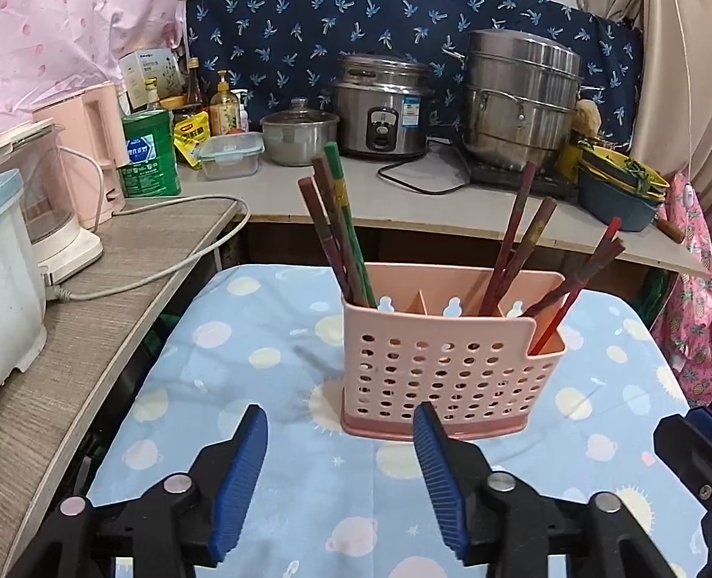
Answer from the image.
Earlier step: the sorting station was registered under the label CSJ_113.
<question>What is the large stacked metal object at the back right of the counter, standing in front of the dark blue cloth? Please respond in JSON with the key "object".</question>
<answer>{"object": "steamer pot"}</answer>
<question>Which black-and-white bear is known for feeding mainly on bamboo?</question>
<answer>The giant panda</answer>
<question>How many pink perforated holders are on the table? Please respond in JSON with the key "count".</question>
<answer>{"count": 1}</answer>
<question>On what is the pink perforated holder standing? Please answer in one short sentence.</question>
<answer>The pink perforated holder is standing on a light blue patterned tablecloth.</answer>
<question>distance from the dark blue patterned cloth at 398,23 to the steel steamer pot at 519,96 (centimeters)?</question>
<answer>46.7 centimeters.</answer>
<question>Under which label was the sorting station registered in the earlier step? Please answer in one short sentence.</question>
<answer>The sorting station was registered under the label CSJ_113.</answer>
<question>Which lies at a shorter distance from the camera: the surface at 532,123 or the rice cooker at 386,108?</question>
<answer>The surface at 532,123.</answer>
